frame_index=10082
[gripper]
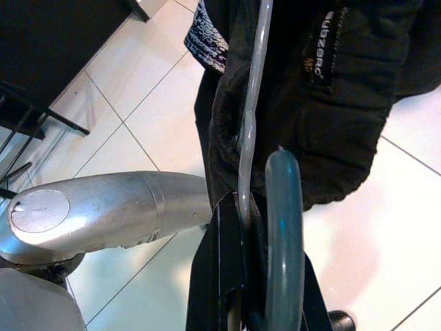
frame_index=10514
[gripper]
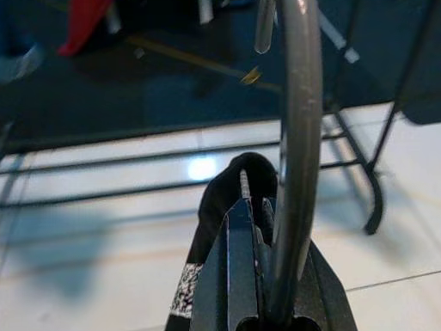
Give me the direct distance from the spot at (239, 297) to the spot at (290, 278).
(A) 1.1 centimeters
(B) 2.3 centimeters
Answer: (A) 1.1 centimeters
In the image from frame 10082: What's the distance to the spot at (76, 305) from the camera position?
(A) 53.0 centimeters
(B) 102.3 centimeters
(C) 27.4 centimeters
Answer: (C) 27.4 centimeters
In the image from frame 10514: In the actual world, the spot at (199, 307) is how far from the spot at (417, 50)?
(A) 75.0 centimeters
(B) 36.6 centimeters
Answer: (A) 75.0 centimeters
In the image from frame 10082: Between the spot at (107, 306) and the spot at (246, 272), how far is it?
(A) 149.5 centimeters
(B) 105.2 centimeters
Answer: (B) 105.2 centimeters
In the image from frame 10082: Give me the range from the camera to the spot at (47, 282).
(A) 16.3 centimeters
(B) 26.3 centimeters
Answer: (B) 26.3 centimeters
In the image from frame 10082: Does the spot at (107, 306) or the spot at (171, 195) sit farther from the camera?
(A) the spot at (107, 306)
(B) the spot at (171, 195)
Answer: (A) the spot at (107, 306)
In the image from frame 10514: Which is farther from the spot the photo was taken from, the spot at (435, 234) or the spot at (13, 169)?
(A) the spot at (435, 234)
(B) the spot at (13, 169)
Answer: (B) the spot at (13, 169)
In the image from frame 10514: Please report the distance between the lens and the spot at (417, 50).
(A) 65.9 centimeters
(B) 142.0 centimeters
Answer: (A) 65.9 centimeters
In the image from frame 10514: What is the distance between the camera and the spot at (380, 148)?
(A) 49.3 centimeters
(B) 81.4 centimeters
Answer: (B) 81.4 centimeters
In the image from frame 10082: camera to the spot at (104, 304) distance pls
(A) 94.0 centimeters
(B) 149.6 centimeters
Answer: (A) 94.0 centimeters
